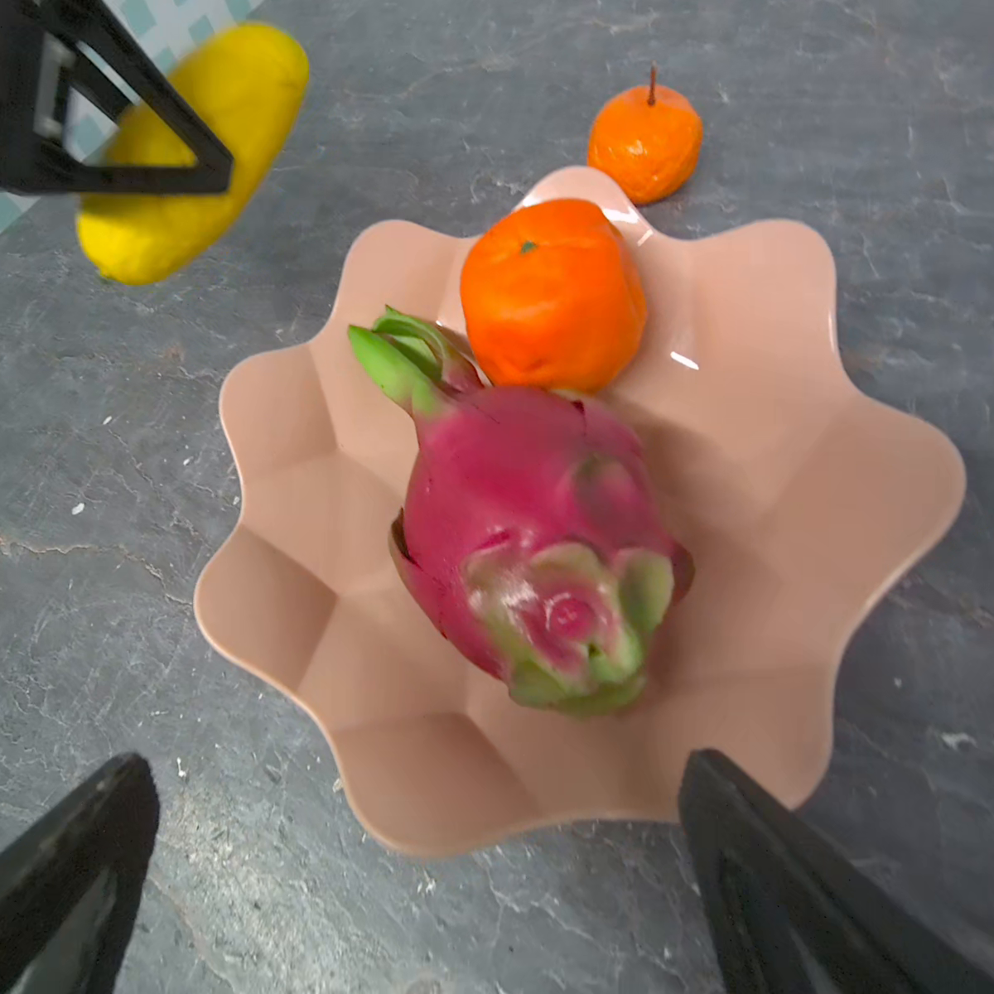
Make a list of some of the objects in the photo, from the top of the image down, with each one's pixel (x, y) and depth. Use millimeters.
- orange fruit: [648, 139], 294 mm
- orange fruit: [552, 296], 200 mm
- pink scalloped bowl: [798, 497], 191 mm
- pink dragon fruit: [528, 531], 149 mm

